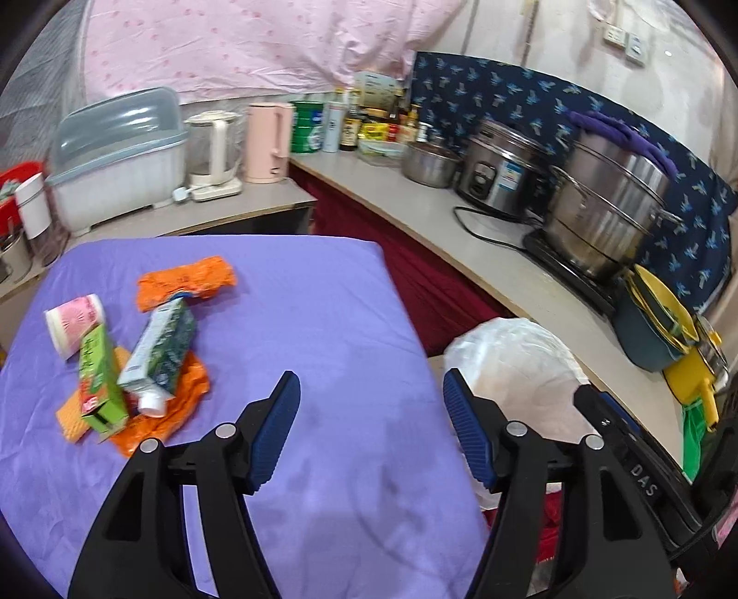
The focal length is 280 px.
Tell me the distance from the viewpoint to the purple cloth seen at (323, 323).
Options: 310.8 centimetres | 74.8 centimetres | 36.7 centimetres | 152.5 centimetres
36.7 centimetres
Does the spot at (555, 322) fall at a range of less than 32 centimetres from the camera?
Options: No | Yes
No
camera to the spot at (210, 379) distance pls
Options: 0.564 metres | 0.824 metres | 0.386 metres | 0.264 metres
0.264 metres
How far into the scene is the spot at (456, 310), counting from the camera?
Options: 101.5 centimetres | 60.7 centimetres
60.7 centimetres
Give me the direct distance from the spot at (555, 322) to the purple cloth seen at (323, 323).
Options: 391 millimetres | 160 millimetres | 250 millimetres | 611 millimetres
391 millimetres
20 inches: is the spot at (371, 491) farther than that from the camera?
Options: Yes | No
No
